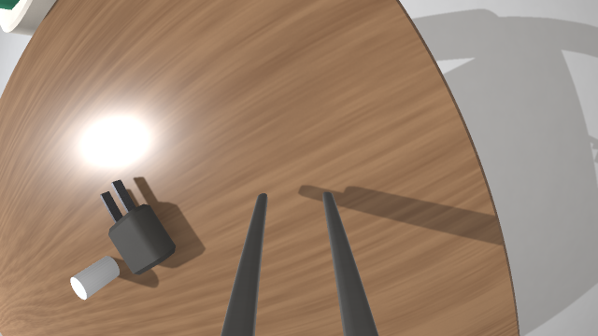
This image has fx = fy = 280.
> Compute the up-down displacement of the cap from the gripper's pointing axis in the gripper frame. [mm] Just the number. Positive means up.
-53
> Compute the up-down displacement of the plug from the gripper's pointing axis in the gripper frame. [mm] Just the number. Positive means up.
-21
> Compute the up-down displacement of the surface at 290,169 from the gripper's pointing axis in the gripper frame. [mm] Just the number. Positive means up.
5
> Compute the up-down displacement of the surface at 233,232 from the gripper's pointing axis in the gripper frame. [mm] Just the number. Use signs: + is up.
-24
> Compute the up-down displacement of the surface at 183,139 from the gripper's pointing axis in the gripper frame. [mm] Just the number. Count up as positive.
14
> How far sideways must you move the gripper to be aligned with the plug? [mm] Just the number. Count left as positive.
72
